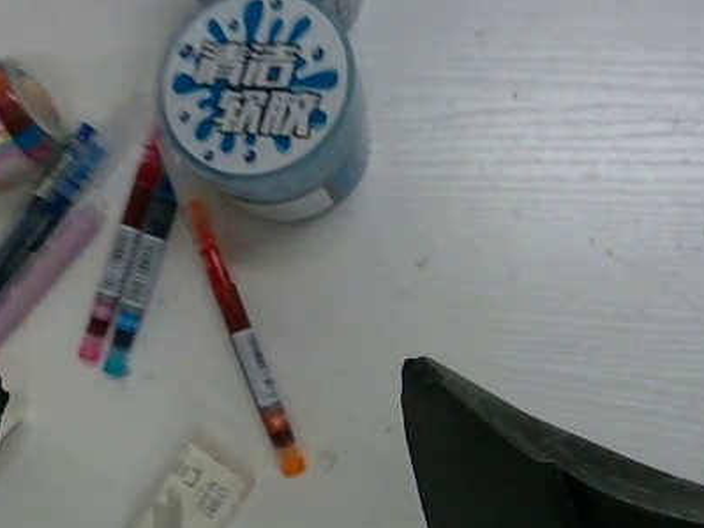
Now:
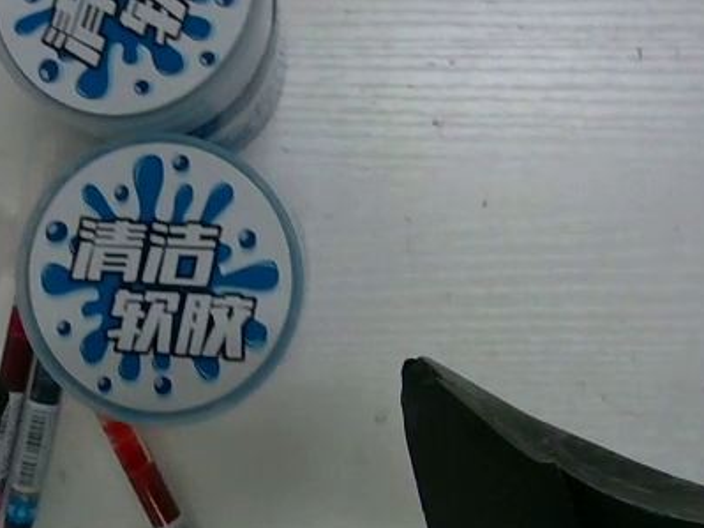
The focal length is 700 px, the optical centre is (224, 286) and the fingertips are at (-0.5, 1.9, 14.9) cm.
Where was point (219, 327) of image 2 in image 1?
[293, 114]
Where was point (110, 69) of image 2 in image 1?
out of view
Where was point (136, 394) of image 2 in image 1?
[230, 161]
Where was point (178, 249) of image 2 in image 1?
[269, 62]
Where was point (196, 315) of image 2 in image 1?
[278, 106]
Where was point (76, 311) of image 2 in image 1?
[194, 105]
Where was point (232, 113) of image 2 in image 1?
out of view
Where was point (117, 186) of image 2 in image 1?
[231, 20]
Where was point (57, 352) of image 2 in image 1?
[177, 132]
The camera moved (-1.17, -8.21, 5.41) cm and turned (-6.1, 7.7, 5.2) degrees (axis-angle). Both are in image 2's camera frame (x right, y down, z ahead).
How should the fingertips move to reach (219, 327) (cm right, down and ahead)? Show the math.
In image 1: (293, 114)
Lens distortion: small
With the camera's turn undone = (293, 114) rotated by (6.1, -7.7, -5.2) degrees = (180, 32)
Parallax in y = 32 - 327 = -295 px
Pixels from centre = 32 - 286 = -254 px
Depth = (focal length × move down - pixels from centre × move ahead) / parallax = (700 × (-8.21) - (-254) × 5.41) / (-295) = (-5747 - (-1374.14)) / (-295) = -4372.86 / (-295) = 14.8 cm
Right of the camera = (x - centre x) × depth / focal length = (219 - 224) × 14.8 / 700 = -0.1 cm
Down from the camera = (y - centre y) × depth / focal length = (327 - 286) × 14.8 / 700 = 0.9 cm
Offset = (right, down, depth) - fingertips = (-0.1, 0.9, 14.8) - (-0.5, 1.9, 14.9) = (0.4, -1.0, -0.1) cm
Between the fingers? maybe
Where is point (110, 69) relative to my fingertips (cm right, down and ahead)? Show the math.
In image 1: out of view, so can't triangulate
Depth by eye ≈ 14.9 cm
Right of the camera = (x - centre x) × depth / focal length = (110 - 224) × 14.9 / 700 = -2.4 cm
Down from the camera = (y - centre y) × depth / focal length = (69 - 286) × 14.9 / 700 = -4.6 cm
Offset = (right, down, depth) - fingertips = (-2.4, -4.6, 14.9) - (-0.5, 1.9, 14.9) = (-1.9, -6.5, 0.0) cm
Between the fingers? no
